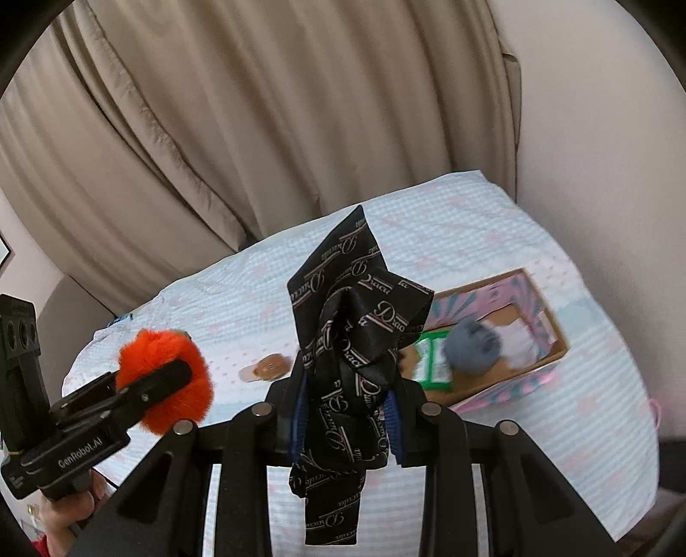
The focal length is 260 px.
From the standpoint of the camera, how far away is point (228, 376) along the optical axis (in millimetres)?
572

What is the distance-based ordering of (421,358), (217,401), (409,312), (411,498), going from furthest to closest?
(217,401) > (421,358) > (411,498) > (409,312)

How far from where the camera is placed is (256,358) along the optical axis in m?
0.581

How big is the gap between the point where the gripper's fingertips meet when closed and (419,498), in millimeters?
346

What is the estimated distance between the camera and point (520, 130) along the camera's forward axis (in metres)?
0.594

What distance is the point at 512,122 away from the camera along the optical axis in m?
0.584

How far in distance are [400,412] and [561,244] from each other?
88.1 cm

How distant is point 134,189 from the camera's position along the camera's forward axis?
26.44 inches

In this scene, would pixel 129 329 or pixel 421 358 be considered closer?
pixel 421 358

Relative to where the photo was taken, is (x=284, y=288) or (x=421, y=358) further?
(x=284, y=288)

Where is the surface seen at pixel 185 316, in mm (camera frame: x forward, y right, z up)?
(796, -551, -98)

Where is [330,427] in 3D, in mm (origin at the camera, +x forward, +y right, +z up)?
(98, -5, -57)

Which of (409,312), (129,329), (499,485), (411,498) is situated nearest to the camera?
(499,485)

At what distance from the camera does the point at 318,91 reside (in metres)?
0.602

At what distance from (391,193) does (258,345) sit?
1.811ft

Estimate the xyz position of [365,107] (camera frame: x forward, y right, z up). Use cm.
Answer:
(63.3, 6.3, 52.4)

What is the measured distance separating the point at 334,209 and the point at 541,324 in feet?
2.475

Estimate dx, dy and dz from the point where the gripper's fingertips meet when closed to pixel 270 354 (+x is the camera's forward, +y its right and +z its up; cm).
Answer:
(44.6, -16.9, -11.5)

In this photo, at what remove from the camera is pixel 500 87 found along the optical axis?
0.509 meters

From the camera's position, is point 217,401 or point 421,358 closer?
point 421,358

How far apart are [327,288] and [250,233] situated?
95.0 centimetres

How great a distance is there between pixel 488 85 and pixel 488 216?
1.488ft

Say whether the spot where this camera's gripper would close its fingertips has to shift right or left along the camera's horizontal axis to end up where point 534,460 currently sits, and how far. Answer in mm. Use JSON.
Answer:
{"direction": "right", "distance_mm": 52}

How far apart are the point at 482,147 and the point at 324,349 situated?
0.948m

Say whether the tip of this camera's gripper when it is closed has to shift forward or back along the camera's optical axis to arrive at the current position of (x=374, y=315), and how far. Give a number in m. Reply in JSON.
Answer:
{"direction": "back", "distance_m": 0.031}

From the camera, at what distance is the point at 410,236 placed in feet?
2.133

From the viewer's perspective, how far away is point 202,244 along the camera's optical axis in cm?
88.4
